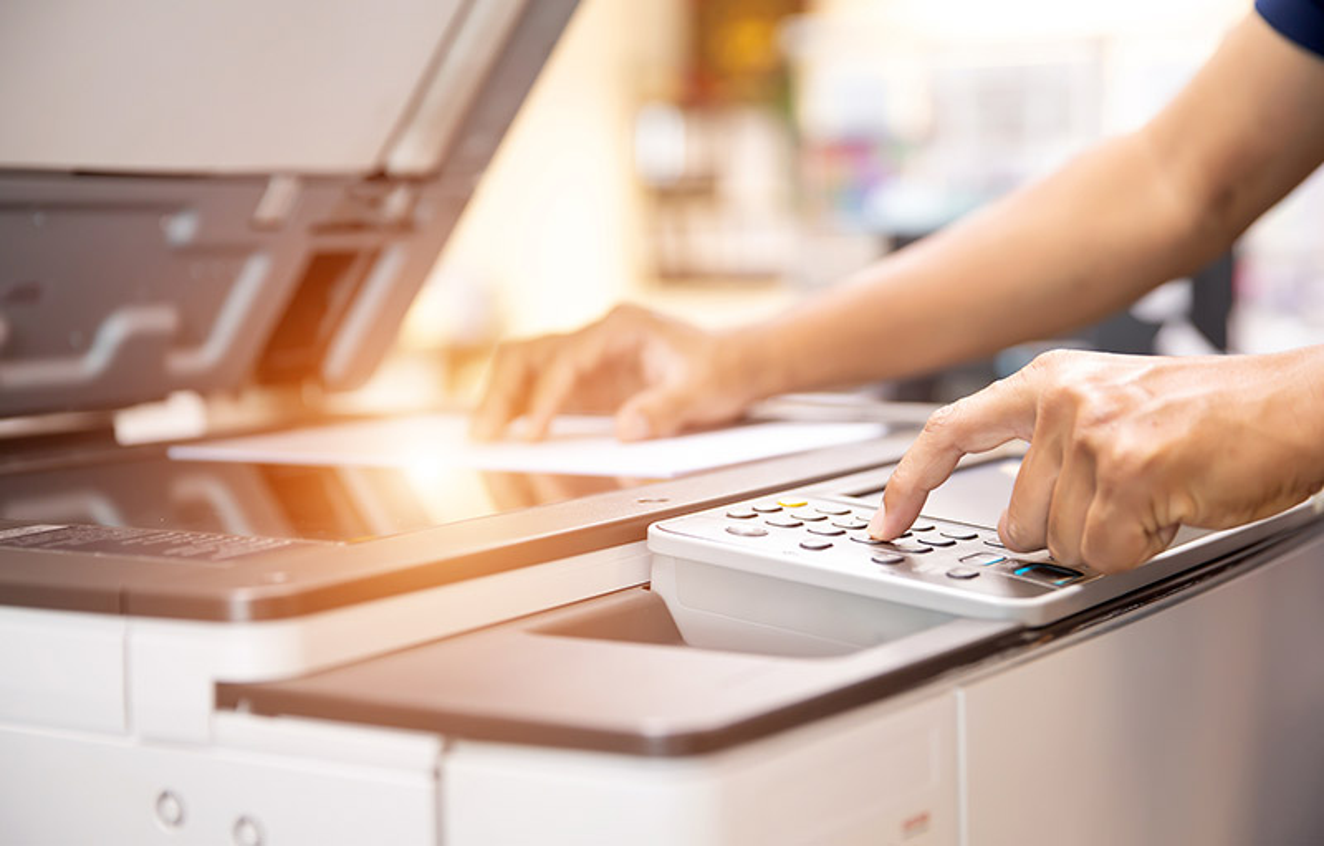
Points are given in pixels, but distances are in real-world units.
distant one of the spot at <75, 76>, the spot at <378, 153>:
the spot at <378, 153>
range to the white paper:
93 cm
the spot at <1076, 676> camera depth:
72 cm
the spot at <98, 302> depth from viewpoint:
98 cm
